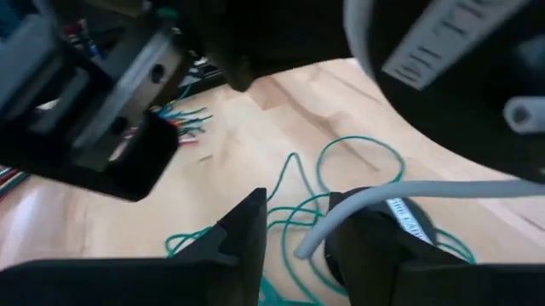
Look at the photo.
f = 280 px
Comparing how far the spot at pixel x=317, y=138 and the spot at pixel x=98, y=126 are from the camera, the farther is the spot at pixel x=317, y=138.
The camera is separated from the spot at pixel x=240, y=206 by 9 centimeters.
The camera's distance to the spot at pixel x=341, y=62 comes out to 46 centimeters.
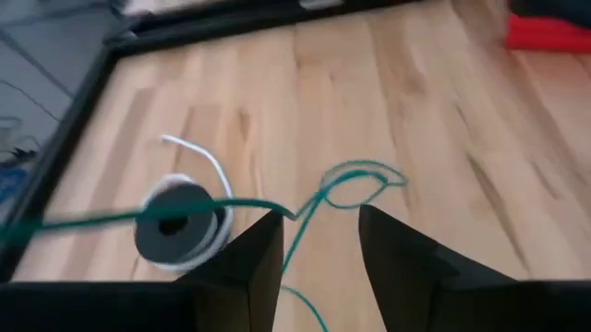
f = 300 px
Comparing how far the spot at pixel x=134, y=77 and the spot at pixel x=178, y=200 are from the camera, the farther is the spot at pixel x=134, y=77.
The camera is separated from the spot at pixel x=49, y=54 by 204 centimeters.
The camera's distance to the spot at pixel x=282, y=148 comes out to 29 centimeters.
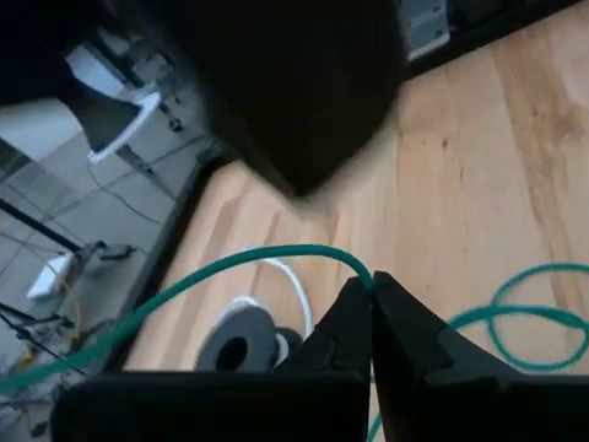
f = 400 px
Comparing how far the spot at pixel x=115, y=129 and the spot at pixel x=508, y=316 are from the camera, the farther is the spot at pixel x=115, y=129.
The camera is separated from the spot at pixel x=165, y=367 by 34 centimeters.
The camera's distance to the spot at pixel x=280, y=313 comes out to 29 centimeters.
